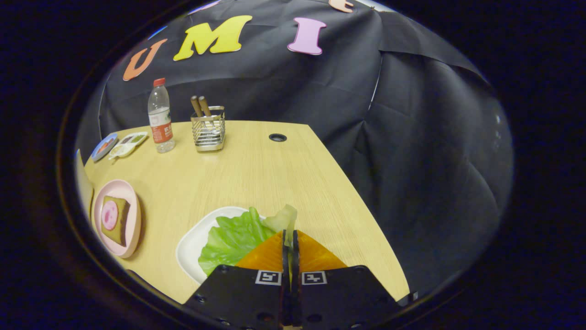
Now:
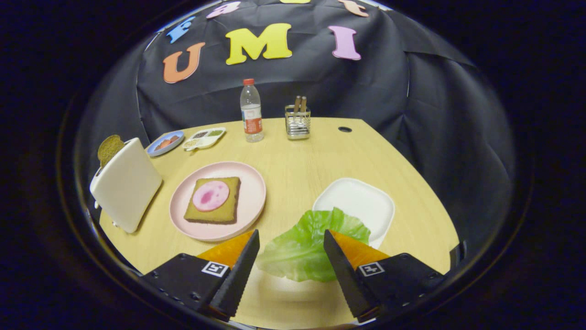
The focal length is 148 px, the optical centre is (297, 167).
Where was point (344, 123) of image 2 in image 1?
[281, 129]
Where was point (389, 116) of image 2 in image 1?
[346, 122]
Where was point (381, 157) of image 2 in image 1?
[308, 181]
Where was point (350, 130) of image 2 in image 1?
[285, 138]
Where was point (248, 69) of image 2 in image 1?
[192, 65]
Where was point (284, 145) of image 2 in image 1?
[188, 158]
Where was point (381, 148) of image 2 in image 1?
[316, 165]
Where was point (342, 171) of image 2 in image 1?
[233, 205]
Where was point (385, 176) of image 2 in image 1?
[303, 216]
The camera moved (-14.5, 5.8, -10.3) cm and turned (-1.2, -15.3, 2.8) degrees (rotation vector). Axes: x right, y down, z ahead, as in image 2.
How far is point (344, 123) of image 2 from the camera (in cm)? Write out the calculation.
In image 1: (281, 129)
Lens distortion: too large to triangulate
Estimated depth: about 64.7 cm
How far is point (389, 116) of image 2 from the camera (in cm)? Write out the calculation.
In image 1: (346, 122)
Lens distortion: too large to triangulate
Estimated depth: about 73.3 cm
